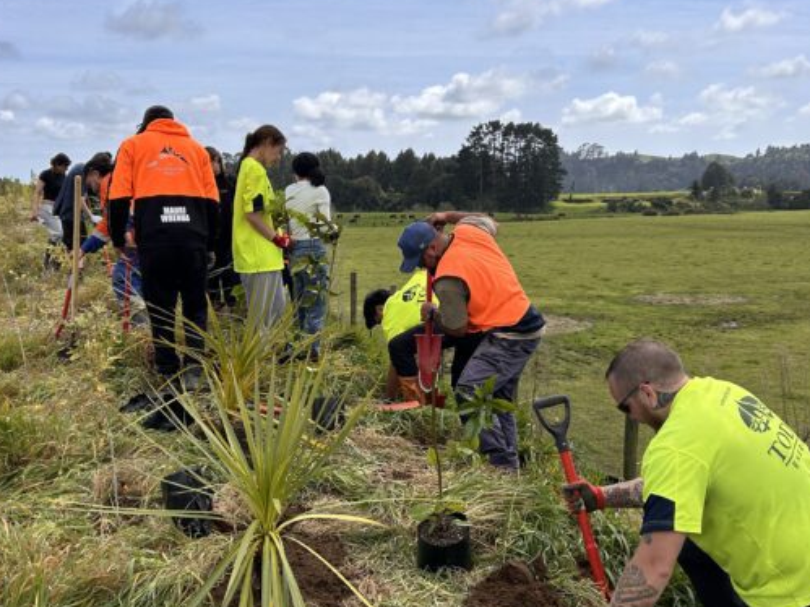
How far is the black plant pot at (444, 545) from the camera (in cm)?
307.4
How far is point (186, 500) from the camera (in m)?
3.248
